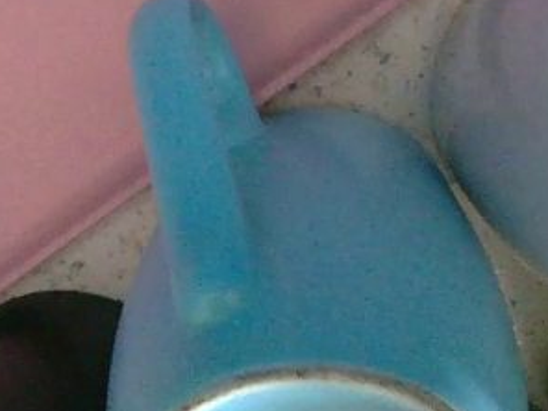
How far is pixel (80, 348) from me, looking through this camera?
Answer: approximately 186 millimetres
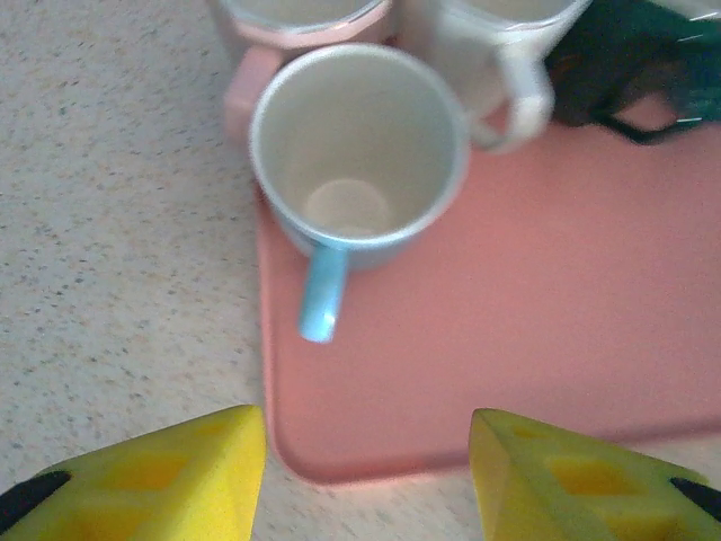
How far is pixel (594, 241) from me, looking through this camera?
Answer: approximately 276 millimetres
